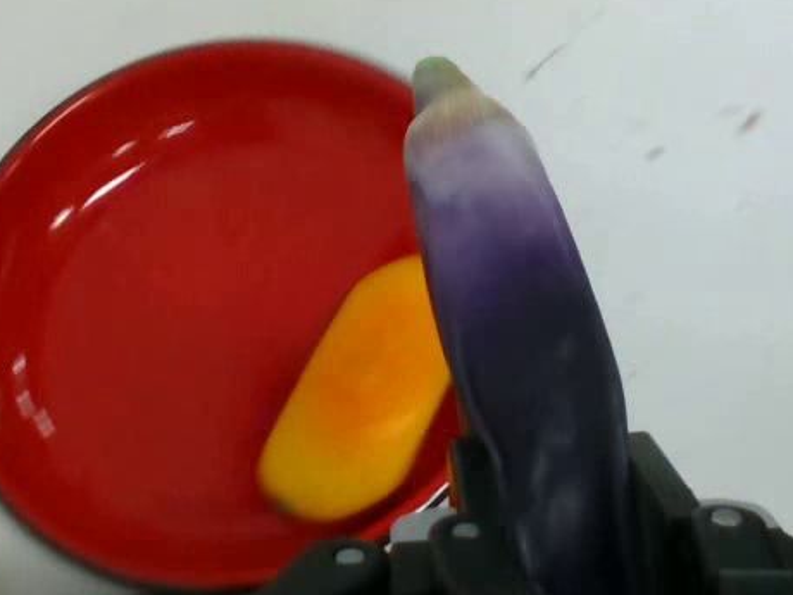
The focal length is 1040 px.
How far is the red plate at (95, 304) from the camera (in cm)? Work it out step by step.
Real size ≈ 23.3 cm
Edge pixels: (153, 57), (226, 587)
Apparent size = √((226 − 153)² + (587 − 57)²) = 535 px
Depth = focal length × real size / apparent size = 1040 × 23.3 / 535 = 45.3 cm
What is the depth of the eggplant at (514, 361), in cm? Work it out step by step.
Real size ≈ 2.7 cm
Edge pixels: (451, 375), (608, 341)
Apparent size = √((608 − 451)² + (375 − 341)²) = 161 px
Depth = focal length × real size / apparent size = 1040 × 2.7 / 161 = 17.4 cm
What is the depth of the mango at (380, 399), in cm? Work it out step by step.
Real size ≈ 5.4 cm
Edge pixels: (308, 360), (429, 426)
Apparent size = √((429 − 308)² + (426 − 360)²) = 138 px
Depth = focal length × real size / apparent size = 1040 × 5.4 / 138 = 40.7 cm
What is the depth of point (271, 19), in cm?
51.3
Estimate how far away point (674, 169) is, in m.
0.489
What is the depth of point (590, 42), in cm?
51.0
